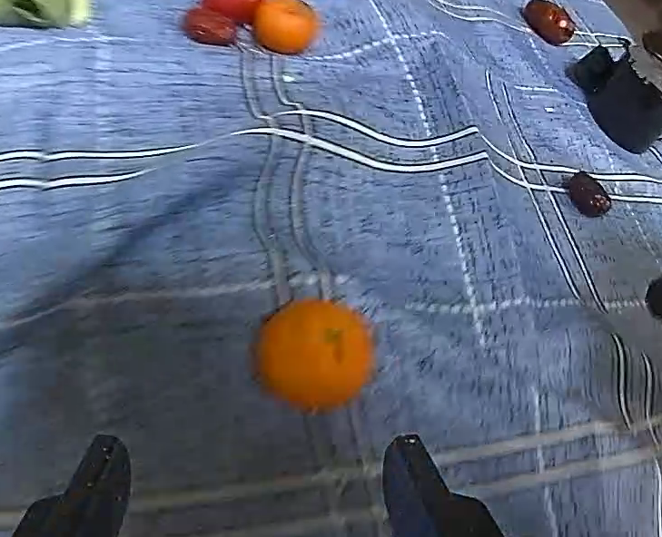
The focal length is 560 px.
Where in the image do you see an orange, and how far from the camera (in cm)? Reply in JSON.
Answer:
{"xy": [314, 356], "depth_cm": 16.5}

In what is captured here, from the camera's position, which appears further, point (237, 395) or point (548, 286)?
point (548, 286)

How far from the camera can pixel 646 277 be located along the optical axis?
11.15 inches

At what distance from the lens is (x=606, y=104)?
344 mm

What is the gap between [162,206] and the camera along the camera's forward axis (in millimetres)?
184

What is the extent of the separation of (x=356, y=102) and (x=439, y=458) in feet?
0.526

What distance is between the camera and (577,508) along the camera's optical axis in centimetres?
19.3

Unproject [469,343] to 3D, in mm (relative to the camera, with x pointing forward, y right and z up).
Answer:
(220, 56, -30)

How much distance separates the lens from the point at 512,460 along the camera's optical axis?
0.641ft

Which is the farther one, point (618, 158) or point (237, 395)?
point (618, 158)

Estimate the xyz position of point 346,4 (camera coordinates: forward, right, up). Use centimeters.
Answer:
(29.1, 1.2, 14.9)

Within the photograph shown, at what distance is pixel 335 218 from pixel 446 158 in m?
0.068

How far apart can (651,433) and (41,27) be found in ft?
1.147

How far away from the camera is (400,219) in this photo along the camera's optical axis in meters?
0.241

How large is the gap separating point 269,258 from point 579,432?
0.474 ft

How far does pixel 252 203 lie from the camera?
0.216m

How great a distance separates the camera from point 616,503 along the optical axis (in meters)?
0.200

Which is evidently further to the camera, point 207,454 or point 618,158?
point 618,158
